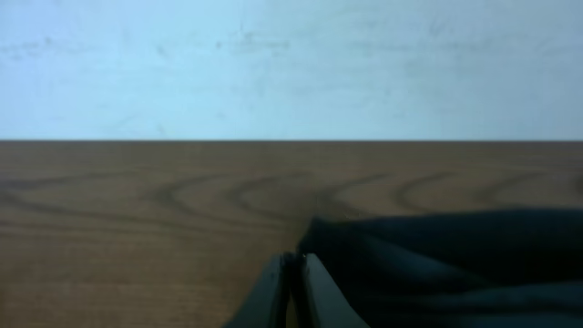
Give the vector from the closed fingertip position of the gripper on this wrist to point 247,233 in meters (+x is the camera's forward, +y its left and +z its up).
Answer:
(0.228, 0.050, -0.042)

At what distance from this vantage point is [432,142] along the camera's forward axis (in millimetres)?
436

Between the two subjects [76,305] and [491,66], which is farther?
[491,66]

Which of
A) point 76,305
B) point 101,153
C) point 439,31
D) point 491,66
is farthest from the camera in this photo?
point 101,153

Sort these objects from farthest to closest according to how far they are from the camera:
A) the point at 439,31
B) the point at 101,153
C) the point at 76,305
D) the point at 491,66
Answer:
1. the point at 101,153
2. the point at 491,66
3. the point at 439,31
4. the point at 76,305

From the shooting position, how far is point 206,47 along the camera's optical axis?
339mm

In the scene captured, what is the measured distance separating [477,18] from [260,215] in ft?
1.064

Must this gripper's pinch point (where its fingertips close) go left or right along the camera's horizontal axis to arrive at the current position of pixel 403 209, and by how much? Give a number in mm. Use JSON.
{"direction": "right", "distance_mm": 130}

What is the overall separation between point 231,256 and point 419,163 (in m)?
0.274

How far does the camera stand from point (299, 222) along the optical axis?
0.334 metres

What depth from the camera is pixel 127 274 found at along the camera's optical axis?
0.943 feet

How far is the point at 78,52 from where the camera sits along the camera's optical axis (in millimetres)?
339

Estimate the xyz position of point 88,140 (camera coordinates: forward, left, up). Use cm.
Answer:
(42.4, 29.7, 3.4)

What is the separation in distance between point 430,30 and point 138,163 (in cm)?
39.5

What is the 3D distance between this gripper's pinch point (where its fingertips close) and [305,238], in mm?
231

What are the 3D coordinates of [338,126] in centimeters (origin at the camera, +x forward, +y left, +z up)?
(41.7, -6.2, 5.4)

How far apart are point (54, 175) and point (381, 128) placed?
0.439 metres

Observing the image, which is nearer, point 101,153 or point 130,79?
point 130,79

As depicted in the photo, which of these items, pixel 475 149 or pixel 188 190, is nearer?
pixel 188 190

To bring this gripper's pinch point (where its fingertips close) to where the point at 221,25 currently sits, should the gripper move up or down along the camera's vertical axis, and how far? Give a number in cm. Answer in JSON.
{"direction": "up", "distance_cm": 18.6}

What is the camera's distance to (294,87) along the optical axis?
37.5 cm

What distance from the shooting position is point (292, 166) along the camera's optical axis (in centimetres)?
39.6

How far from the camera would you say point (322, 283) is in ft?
0.239

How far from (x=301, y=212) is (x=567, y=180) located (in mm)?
360

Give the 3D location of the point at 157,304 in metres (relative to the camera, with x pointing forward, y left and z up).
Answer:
(0.269, 0.125, -0.129)

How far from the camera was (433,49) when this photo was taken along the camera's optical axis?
344 mm
